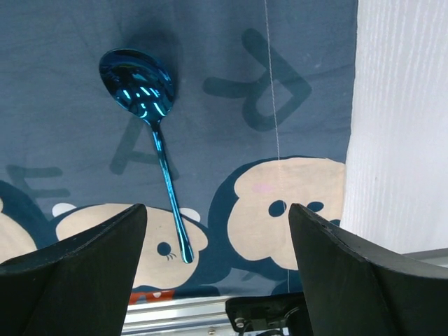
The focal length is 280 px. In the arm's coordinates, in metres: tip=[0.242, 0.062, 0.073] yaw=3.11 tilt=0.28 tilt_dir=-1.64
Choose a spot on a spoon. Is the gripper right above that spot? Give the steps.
Spoon: pixel (157, 140)
Going straight down, the gripper lands at: (217, 152)
Offset right in the picture: about -0.041 m
Offset up in the picture: about 0.010 m
Picture right, in the arm's axes = (cos(yaw), sin(yaw)) = (cos(3.11), sin(3.11)) = (-1.000, 0.032)
Picture up, in the arm's axes = (-sin(yaw), cos(yaw)) = (-0.032, -1.000)
Move = offset right * picture right + offset up * picture up = -0.041 * (-1.000, 0.032) + 0.010 * (-0.032, -1.000) = (0.041, -0.011) m
New position = tip + move = (0.242, 0.062) + (0.041, -0.011) = (0.283, 0.051) m
Distance to move = sqrt(0.041^2 + (-0.011)^2) = 0.042 m
Lined up (within 0.02 m)? 0.042 >= 0.02, so no
